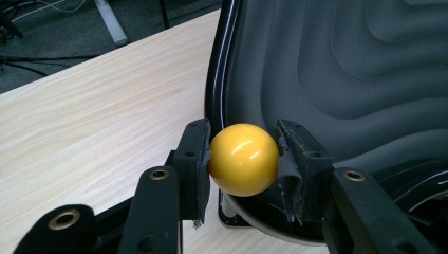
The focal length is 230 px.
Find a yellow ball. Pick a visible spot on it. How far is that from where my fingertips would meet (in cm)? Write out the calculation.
Where the fingertips would meet: pixel (243, 142), depth ≈ 11.4 cm
Yellow ball: pixel (243, 161), depth ≈ 8.9 cm
Ahead = object depth - fingertip depth = 8.9 - 11.4 = -2.5 cm
Right of the fingertips ≈ -0.2 cm
Down from the fingertips ≈ 0.6 cm
Total distance = sqrt(ahead^2 + right^2 + down^2) = sqrt((-2.5)^2 + (-0.2)^2 + 0.6^2) = 2.6 cm
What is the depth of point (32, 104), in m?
0.278
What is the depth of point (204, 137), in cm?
9.2
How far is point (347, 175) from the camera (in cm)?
7.0
